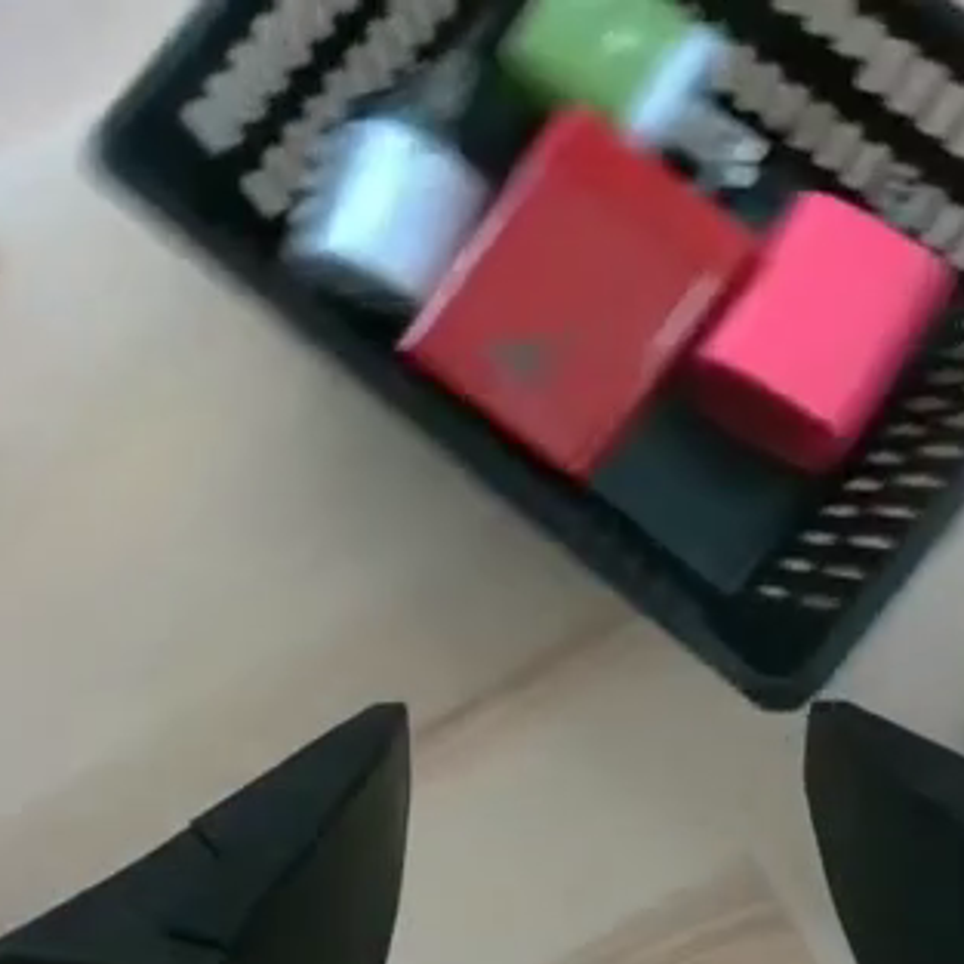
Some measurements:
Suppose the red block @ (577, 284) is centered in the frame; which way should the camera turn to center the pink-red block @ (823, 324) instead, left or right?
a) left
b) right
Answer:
b
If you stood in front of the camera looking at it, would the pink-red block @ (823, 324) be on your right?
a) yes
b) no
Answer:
b
